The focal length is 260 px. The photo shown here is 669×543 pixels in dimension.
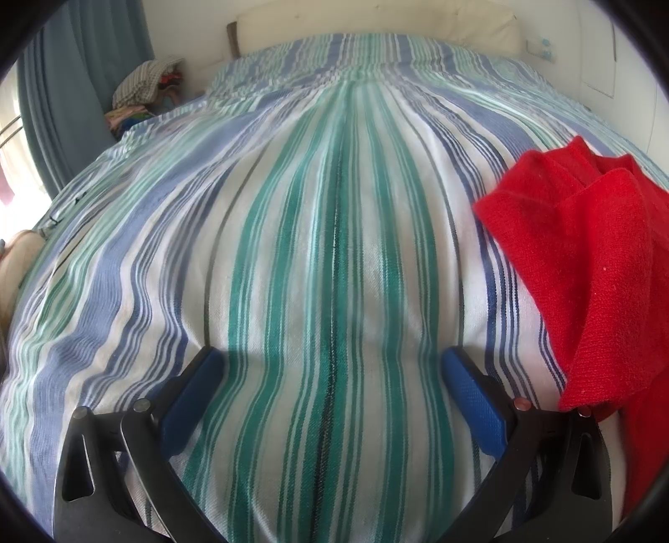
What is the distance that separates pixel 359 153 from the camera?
0.157 metres

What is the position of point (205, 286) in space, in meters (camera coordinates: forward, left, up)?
(0.098, 0.052, -0.004)

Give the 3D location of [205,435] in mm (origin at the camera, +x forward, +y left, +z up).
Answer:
(67, 42, -53)

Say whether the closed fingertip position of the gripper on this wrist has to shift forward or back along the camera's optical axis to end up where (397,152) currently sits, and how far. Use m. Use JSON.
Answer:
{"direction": "forward", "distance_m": 0.023}

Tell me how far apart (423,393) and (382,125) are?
210mm

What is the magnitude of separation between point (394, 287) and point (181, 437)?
0.087m

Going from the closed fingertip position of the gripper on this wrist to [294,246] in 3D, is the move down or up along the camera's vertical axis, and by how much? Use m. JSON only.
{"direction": "up", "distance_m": 0.047}

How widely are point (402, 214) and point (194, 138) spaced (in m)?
0.325

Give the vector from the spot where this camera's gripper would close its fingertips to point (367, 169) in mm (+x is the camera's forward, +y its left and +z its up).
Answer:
(9, -21, 97)

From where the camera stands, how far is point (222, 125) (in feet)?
0.986

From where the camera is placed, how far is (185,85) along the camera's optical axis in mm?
1292

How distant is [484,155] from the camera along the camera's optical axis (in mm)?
145

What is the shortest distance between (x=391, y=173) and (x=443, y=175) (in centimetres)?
3.1

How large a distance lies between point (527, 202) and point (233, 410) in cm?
15.2

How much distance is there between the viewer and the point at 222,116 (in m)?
0.355

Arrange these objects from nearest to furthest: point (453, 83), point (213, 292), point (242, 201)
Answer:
point (213, 292), point (242, 201), point (453, 83)

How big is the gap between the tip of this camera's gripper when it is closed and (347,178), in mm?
89

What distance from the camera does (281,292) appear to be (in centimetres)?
9.4

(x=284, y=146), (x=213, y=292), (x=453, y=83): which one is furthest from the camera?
(x=453, y=83)

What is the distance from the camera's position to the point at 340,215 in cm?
11.4

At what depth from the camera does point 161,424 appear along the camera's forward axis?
5.0cm

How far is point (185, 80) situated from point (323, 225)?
83.42 inches

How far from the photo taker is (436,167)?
0.449 feet

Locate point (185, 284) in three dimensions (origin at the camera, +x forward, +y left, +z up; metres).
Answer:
(0.100, 0.063, -0.004)

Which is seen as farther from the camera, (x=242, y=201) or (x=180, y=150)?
(x=180, y=150)

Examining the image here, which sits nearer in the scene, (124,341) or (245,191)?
(124,341)

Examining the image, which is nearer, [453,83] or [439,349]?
[439,349]
